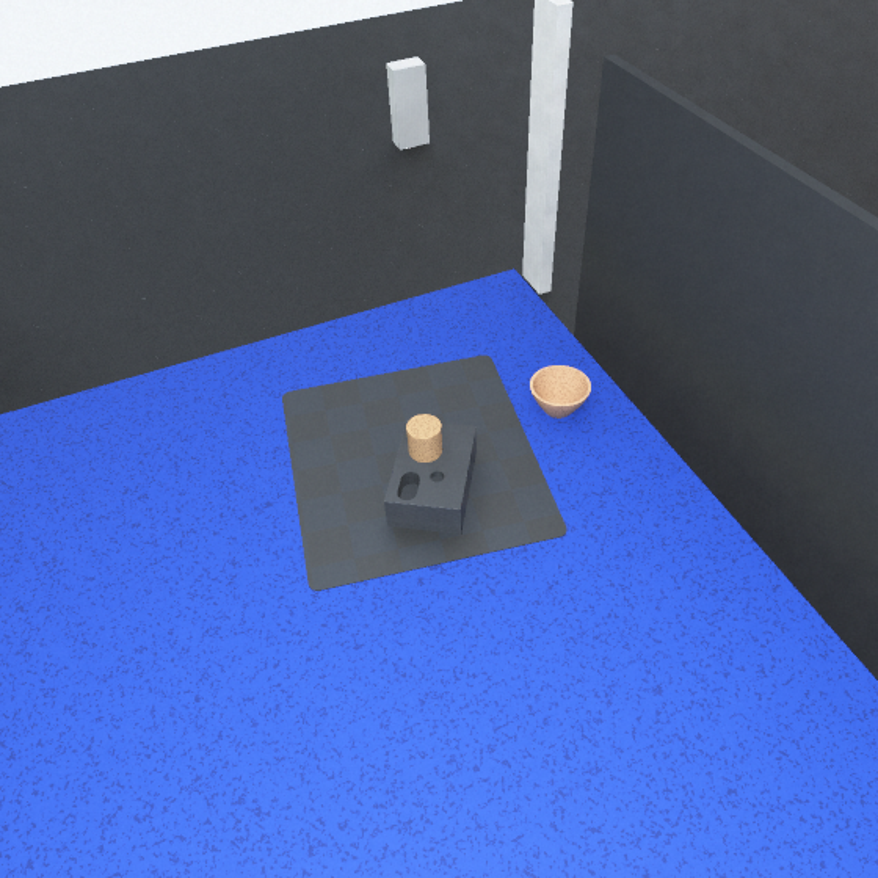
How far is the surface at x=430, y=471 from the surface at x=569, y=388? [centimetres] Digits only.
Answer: 29.2
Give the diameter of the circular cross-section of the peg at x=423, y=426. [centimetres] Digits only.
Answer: 4.8
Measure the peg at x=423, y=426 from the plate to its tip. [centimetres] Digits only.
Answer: 4.7
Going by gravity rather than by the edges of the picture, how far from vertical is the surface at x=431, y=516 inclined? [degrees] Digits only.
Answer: 0
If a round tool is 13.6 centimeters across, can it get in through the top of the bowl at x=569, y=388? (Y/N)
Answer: N.
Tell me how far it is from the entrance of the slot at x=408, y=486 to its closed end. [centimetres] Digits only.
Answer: 2.4
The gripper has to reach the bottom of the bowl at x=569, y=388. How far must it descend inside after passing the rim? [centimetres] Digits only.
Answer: 4.4
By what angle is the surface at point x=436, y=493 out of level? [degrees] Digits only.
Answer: 0
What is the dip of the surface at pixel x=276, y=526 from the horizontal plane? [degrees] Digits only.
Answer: 0
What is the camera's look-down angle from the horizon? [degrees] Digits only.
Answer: 46
